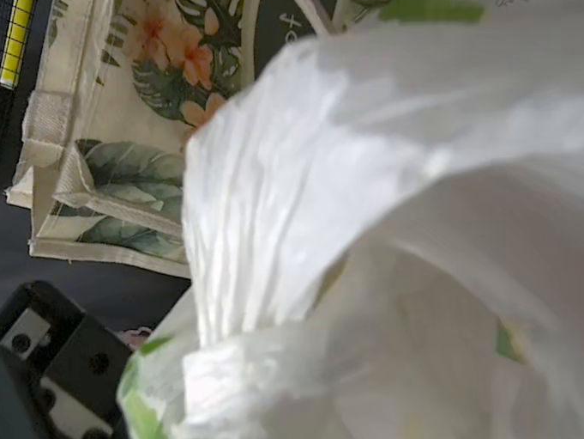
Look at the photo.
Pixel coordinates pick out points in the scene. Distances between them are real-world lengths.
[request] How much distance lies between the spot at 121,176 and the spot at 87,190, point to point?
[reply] ~2.4 centimetres
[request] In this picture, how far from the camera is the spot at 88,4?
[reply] Estimated at 47.4 centimetres.
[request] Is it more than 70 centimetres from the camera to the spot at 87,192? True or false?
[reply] False
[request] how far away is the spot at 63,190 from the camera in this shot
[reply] The depth is 32.2 centimetres.
